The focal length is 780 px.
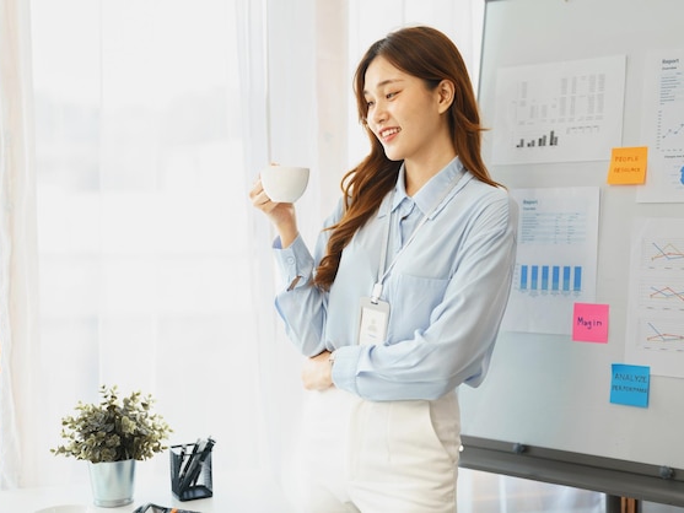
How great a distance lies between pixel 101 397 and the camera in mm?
1981

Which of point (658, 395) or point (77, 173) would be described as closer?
point (658, 395)

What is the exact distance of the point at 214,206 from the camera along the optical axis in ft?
6.62

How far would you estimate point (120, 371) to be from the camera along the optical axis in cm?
197

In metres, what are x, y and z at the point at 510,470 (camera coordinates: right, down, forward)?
(0.37, 0.47, 1.72)

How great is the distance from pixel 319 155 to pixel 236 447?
81 centimetres

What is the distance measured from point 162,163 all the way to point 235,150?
7.4 inches

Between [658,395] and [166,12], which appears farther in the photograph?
[166,12]

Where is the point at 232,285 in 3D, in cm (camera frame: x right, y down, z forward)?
(-29, 8, 203)

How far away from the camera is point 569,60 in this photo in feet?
5.67

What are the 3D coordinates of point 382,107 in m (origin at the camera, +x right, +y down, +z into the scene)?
(0.08, -0.30, 1.54)

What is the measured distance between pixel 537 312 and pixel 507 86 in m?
0.53

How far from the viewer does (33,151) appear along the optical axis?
189cm

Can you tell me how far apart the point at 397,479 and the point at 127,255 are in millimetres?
939

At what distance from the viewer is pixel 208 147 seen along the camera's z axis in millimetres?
2004

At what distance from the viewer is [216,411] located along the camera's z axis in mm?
2051

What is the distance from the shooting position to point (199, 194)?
6.58ft

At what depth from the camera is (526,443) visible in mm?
1758

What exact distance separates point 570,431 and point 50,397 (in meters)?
1.24

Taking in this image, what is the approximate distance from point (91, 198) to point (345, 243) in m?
0.70

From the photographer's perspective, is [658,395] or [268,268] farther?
[268,268]
